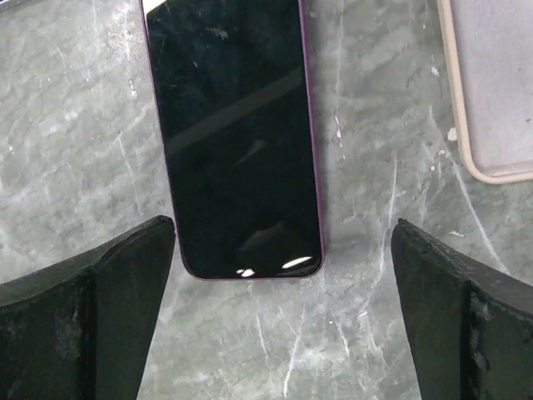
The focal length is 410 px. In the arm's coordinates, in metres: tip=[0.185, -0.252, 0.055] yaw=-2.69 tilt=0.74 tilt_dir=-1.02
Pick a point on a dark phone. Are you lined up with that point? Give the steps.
Dark phone: at (220, 0)
Where the gripper would land, going straight down: (293, 202)
Offset right in the picture ≈ -0.031 m
Offset up in the picture ≈ 0.088 m
Picture right, in the arm's axes = (cos(yaw), sin(yaw)) = (cos(-2.69), sin(-2.69)) = (-0.900, -0.436)
Picture up, in the arm's axes = (-sin(yaw), cos(yaw)) = (0.436, -0.900)
Move = offset right × picture right + offset up × picture up = -0.031 × (-0.900, -0.436) + 0.088 × (0.436, -0.900) = (0.066, -0.066) m
New position = tip + move = (0.185, -0.252) + (0.066, -0.066) = (0.251, -0.318) m
Distance to move = √(0.066² + (-0.066)²) = 0.093 m
Lined up (within 0.02 m)? 0.093 ≥ 0.02, so no
